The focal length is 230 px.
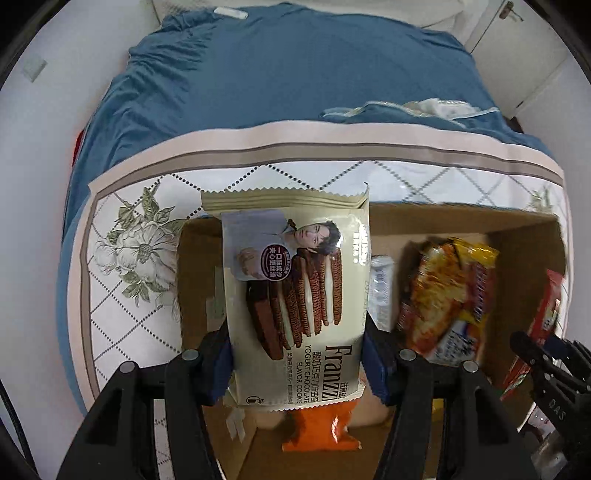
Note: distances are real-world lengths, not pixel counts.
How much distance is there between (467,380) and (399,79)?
682 millimetres

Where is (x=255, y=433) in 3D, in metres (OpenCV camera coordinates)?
(-0.046, 0.210, 0.186)

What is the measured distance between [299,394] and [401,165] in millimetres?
201

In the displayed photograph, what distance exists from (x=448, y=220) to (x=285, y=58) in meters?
0.612

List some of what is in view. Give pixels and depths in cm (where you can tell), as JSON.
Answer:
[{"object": "orange packet", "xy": [321, 428], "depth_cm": 16.1}, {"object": "open cardboard box", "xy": [461, 218]}, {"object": "blue cover", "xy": [295, 74], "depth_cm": 45.4}, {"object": "beige Franzzi cookie packet", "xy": [295, 295], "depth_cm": 9.2}]

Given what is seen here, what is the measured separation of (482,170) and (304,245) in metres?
0.231

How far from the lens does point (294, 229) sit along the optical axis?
9.1cm

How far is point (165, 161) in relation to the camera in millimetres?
185

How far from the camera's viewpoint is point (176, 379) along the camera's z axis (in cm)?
6.1

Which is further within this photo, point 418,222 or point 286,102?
point 286,102

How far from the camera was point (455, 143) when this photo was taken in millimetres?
172

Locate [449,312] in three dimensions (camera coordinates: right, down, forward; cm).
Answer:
(13.5, 5.8, 15.9)

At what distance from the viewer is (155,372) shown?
0.221ft

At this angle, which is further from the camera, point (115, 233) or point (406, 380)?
point (115, 233)

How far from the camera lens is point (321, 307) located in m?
0.093

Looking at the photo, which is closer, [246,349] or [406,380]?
[406,380]

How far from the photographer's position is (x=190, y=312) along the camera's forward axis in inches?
4.67

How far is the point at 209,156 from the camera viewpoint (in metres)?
0.186
